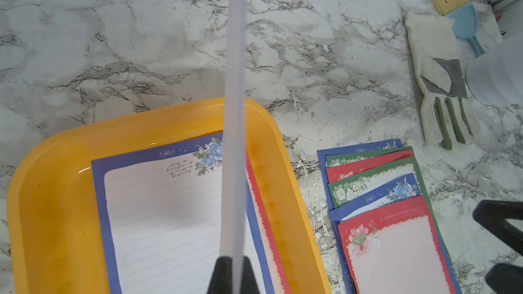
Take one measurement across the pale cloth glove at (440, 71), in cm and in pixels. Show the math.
True size ≈ 24.4 cm
Edges: (430, 14), (453, 142)
Size in pixels = √((453 − 430)² + (142 − 14)²) = 130 px
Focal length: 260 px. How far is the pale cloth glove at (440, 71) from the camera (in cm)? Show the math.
Depth = focal length × true size ÷ size in pixels = 260 × 24.4 ÷ 130 = 48.8 cm
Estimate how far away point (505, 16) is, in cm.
62.9
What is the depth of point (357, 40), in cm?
45.4
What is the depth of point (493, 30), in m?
0.602
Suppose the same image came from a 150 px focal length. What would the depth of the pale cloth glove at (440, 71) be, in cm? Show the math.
Depth = focal length × true size ÷ size in pixels = 150 × 24.4 ÷ 130 = 28.2 cm
